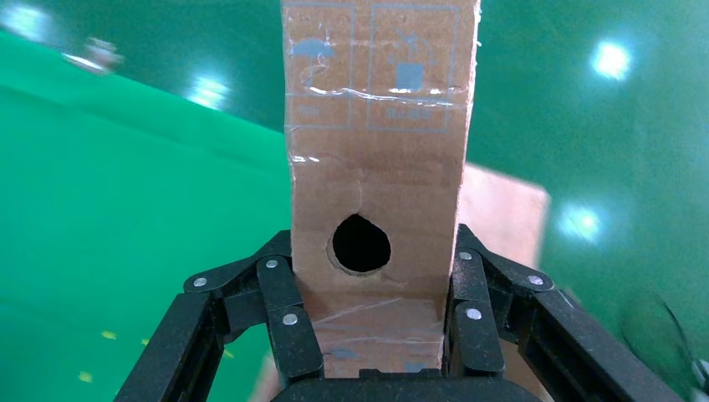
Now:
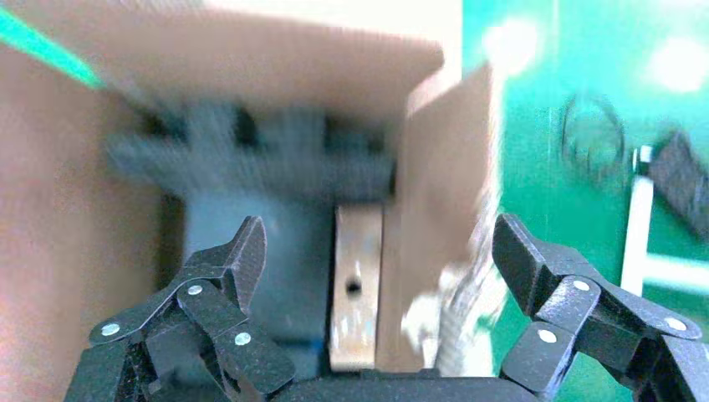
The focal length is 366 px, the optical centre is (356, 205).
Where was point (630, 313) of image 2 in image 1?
on the gripper
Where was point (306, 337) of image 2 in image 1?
out of view
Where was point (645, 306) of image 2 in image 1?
on the gripper
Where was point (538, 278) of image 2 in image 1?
on the gripper
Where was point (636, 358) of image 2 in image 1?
on the gripper
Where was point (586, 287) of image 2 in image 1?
on the gripper
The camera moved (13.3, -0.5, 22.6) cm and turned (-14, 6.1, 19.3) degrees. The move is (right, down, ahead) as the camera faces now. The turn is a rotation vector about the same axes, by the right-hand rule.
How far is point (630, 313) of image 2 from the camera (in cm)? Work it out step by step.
Match in image 1: it moves with the camera, so can't triangulate
Estimated depth ≈ 9.2 cm
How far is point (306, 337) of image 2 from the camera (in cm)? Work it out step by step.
Match in image 1: out of view, so can't triangulate
Estimated depth ≈ 39.7 cm
